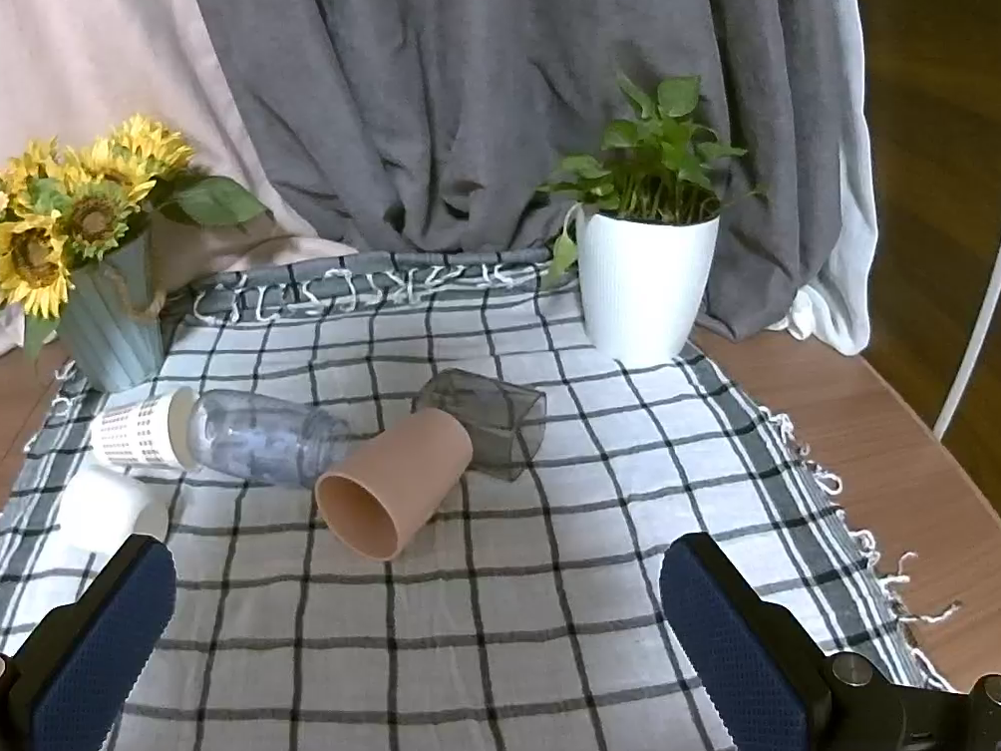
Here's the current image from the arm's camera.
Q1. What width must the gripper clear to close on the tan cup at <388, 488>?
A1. About 0.067 m.

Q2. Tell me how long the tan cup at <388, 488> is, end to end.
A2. Roughly 0.119 m at its longest.

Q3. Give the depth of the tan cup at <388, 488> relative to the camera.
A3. I'd estimate 0.385 m.

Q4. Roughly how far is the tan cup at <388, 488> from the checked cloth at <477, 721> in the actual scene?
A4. Approximately 0.156 m.

